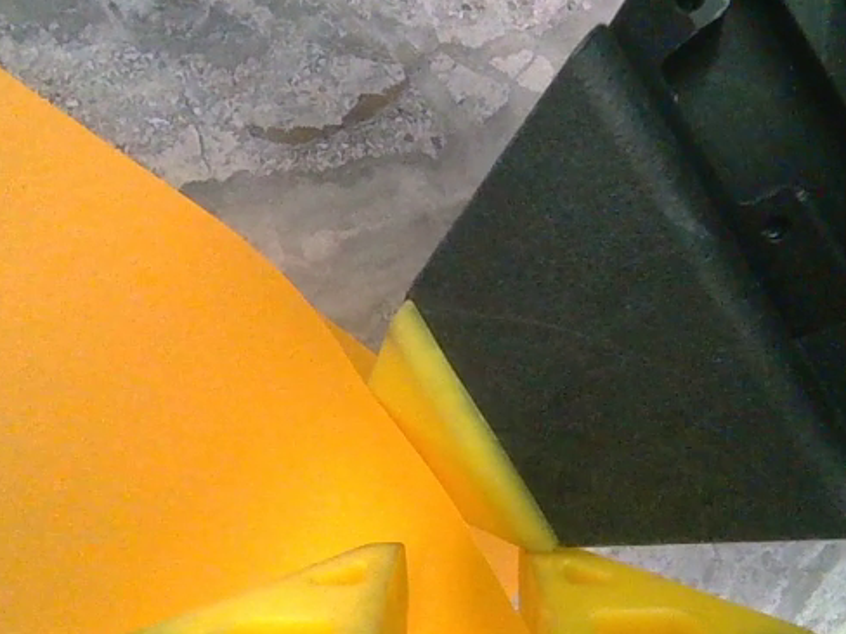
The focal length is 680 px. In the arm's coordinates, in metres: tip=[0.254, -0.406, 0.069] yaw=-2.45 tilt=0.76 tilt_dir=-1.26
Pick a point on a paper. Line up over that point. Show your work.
Paper: pixel (97, 394)
Spot straight below the gripper: (381, 553)
Error right in the picture ≈ -0.055 m
Error up in the picture ≈ 0.029 m
Picture right, in the arm's axes = (cos(yaw), sin(yaw)) = (cos(-2.45), sin(-2.45)) = (-0.770, -0.638)
Picture up, in the arm's axes = (-sin(yaw), cos(yaw)) = (0.638, -0.770)
Move = error right * picture right + error up * picture up = -0.055 * (-0.770, -0.638) + 0.029 * (0.638, -0.770) = (0.061, 0.013) m
Target = tip + move = (0.254, -0.406) + (0.061, 0.013) = (0.315, -0.393) m
Length of the move = sqrt(0.061^2 + 0.013^2) = 0.062 m
Lined up before moving (within 0.02 m)? 0.062 >= 0.02, so no
